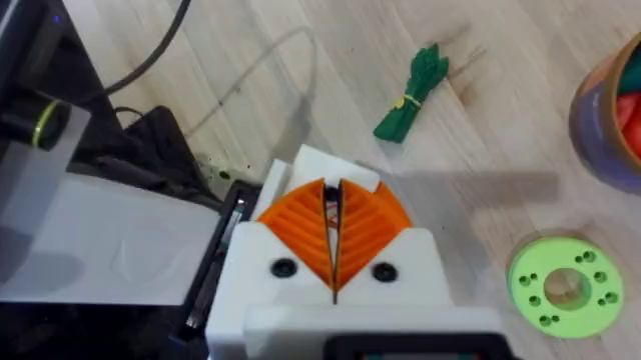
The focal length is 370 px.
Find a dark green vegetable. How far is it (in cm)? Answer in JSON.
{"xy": [412, 95], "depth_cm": 35.4}
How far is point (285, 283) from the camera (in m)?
0.13
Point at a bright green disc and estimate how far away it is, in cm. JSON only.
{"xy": [561, 285], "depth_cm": 34.0}
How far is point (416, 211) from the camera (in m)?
0.37
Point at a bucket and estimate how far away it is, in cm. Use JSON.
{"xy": [610, 110], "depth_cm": 25.2}
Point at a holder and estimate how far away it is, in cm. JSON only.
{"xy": [321, 163], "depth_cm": 20.5}
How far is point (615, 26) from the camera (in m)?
0.33
